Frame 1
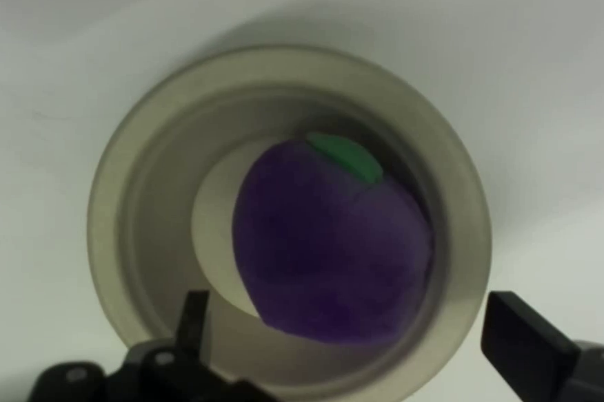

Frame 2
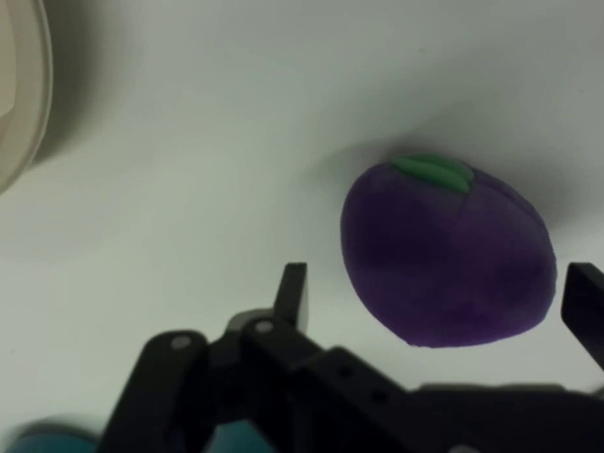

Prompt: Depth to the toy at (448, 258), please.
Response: 15.8 cm

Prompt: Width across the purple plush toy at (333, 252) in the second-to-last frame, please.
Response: 7.4 cm

